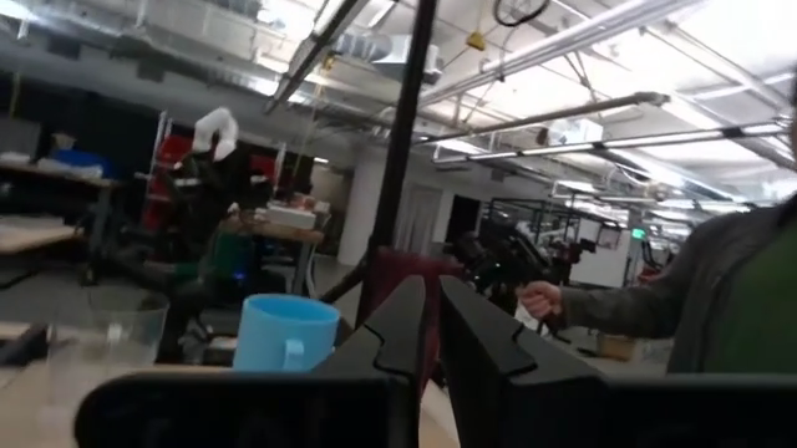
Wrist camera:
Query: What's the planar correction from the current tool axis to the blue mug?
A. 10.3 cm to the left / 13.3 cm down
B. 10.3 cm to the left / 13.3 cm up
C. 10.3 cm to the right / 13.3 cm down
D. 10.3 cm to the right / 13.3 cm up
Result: A. 10.3 cm to the left / 13.3 cm down
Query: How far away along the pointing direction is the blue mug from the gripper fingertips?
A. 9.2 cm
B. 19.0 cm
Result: B. 19.0 cm
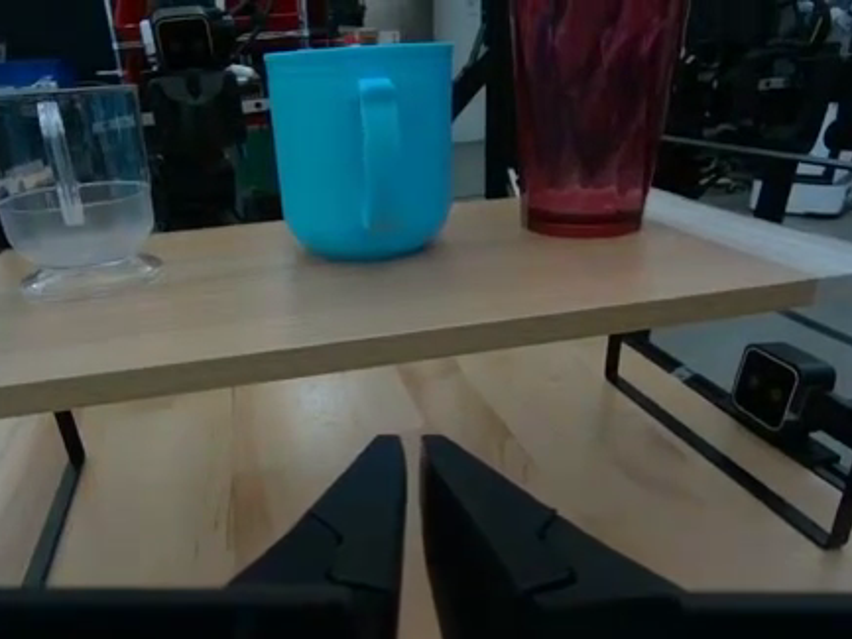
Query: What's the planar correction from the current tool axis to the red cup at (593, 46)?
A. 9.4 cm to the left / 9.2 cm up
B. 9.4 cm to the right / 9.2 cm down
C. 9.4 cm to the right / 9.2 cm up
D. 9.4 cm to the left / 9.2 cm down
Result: C. 9.4 cm to the right / 9.2 cm up
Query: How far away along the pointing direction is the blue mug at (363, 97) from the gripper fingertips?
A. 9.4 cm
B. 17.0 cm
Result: B. 17.0 cm
